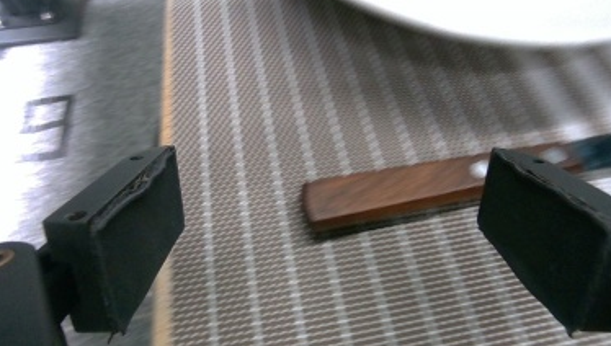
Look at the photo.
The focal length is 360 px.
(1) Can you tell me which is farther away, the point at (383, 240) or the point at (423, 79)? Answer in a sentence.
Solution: The point at (423, 79) is the more distant one.
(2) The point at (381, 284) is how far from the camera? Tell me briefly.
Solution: Estimated at 11.1 cm.
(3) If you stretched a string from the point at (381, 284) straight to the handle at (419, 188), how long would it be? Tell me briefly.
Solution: Somewhere around 3.4 cm.
